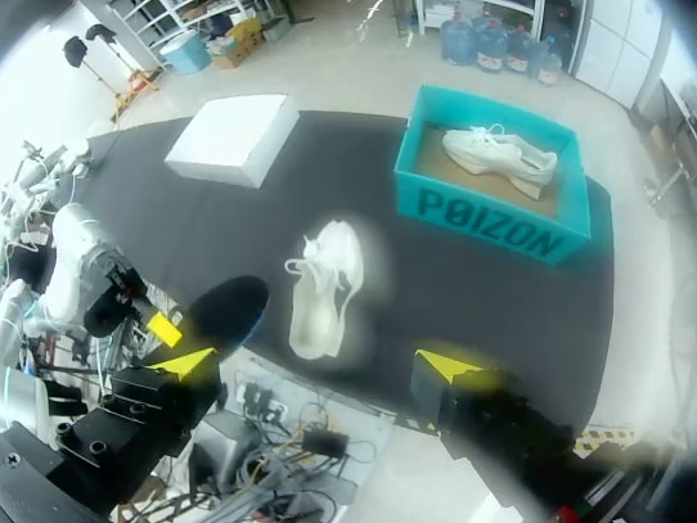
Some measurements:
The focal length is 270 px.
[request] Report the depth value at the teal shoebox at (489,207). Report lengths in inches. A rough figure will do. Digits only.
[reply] 17
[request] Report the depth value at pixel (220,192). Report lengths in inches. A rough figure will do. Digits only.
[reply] 29
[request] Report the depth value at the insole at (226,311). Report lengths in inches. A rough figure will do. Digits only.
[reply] 12
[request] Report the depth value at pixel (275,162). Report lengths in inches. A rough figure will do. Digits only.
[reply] 28
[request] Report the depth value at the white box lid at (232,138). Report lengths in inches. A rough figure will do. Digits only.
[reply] 26
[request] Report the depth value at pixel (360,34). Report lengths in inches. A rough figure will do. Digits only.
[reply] 84
